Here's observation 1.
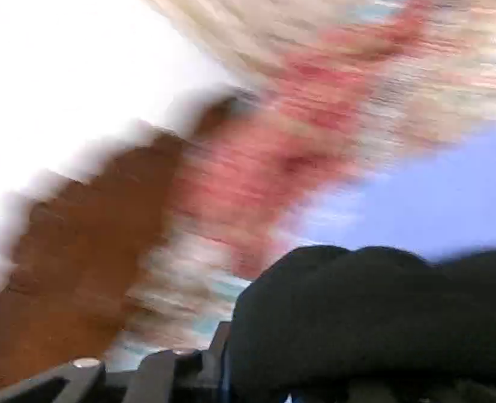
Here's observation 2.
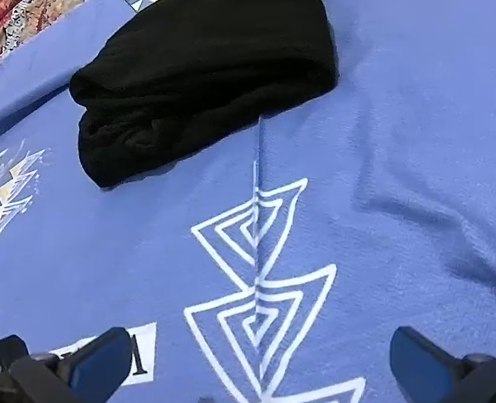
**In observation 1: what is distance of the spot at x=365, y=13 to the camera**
Roughly 917 mm

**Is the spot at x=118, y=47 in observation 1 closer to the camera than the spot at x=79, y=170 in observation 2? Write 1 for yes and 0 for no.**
0

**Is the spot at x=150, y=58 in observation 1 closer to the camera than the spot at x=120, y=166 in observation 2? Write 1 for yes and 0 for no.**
0

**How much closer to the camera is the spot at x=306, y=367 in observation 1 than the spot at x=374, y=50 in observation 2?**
185 mm

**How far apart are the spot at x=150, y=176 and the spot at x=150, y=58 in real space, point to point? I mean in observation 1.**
Roughly 355 mm

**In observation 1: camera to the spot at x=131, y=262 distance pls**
Roughly 957 mm

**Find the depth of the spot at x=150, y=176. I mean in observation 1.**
Roughly 1027 mm

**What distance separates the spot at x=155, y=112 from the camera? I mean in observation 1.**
Roughly 1129 mm

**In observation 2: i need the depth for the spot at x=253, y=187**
Roughly 253 mm

